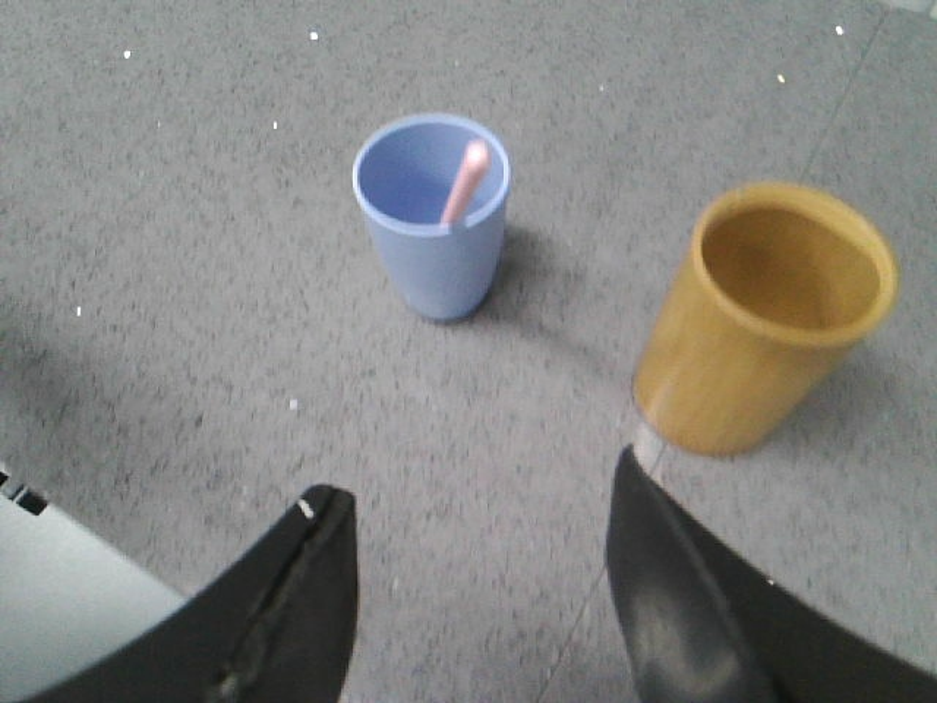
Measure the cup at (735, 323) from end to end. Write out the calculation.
True span ≈ 14.3 cm
Endpoints: (645, 414), (851, 208)
Apparent span = √((851 − 645)² + (414 − 208)²) = 291 px
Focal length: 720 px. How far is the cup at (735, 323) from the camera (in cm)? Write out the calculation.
Depth = focal length × true span ÷ apparent span = 720 × 14.3 ÷ 291 = 35.4 cm
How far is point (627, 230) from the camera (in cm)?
47.2
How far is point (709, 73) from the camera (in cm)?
54.5
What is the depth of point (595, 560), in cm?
36.6
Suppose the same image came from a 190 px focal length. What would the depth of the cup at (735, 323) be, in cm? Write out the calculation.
Depth = focal length × true span ÷ apparent span = 190 × 14.3 ÷ 291 = 9.3 cm
